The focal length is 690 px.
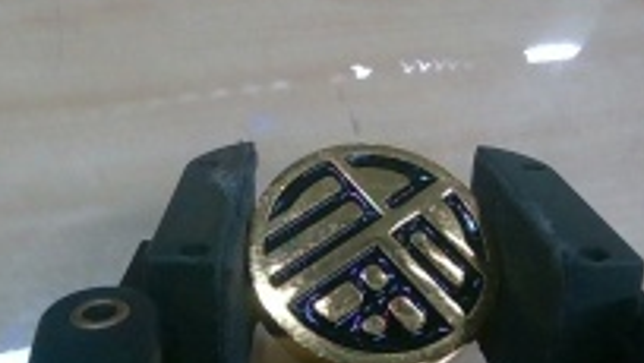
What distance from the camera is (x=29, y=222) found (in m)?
0.123

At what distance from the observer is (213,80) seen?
14.5 cm

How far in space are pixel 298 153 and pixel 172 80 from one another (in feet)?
0.104

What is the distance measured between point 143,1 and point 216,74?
1.08 inches

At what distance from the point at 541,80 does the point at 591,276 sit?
9.1cm

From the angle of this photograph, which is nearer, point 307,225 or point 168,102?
point 307,225

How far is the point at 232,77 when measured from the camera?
0.478 ft

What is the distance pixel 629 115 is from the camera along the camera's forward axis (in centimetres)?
15.1

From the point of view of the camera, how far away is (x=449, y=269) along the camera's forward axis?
7.9 centimetres

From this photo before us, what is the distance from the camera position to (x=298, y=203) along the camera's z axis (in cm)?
8.2

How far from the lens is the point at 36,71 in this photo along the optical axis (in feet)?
0.465

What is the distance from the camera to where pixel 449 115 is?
146mm

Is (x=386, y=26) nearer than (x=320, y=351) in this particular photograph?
No

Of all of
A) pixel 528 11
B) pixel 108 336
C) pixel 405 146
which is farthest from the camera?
pixel 528 11

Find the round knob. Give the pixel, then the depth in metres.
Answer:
(370, 263), 0.078 metres

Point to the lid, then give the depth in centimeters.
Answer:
(105,118), 13.7 centimeters

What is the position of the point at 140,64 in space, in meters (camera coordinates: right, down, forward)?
(-0.039, -0.025, 0.145)

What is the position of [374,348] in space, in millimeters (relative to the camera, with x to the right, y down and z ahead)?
(5, 18, 73)

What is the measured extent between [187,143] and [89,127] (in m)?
0.020
